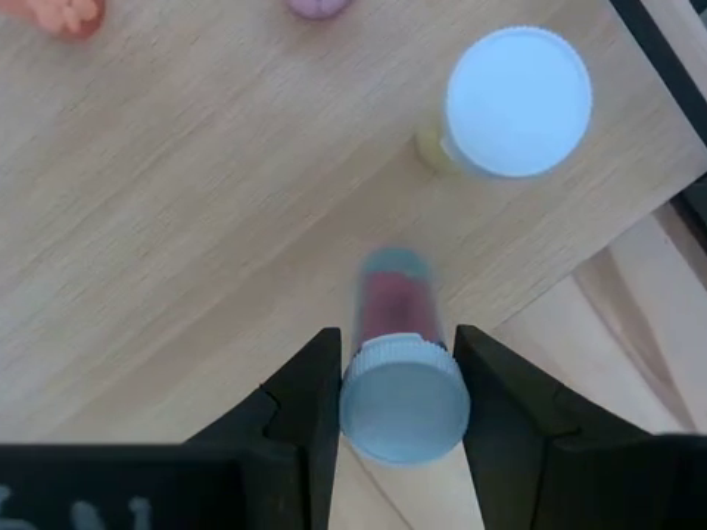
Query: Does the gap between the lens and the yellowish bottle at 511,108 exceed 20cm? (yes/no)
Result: no
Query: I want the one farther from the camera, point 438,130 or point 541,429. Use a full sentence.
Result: Out of point 438,130 and point 541,429, the one further from the camera is point 438,130.
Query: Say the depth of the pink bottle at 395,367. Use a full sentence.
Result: The pink bottle at 395,367 has a depth from the camera of 8.8cm.
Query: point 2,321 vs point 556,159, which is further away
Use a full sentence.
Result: When point 2,321 and point 556,159 are compared by camera distance, the farther is point 2,321.
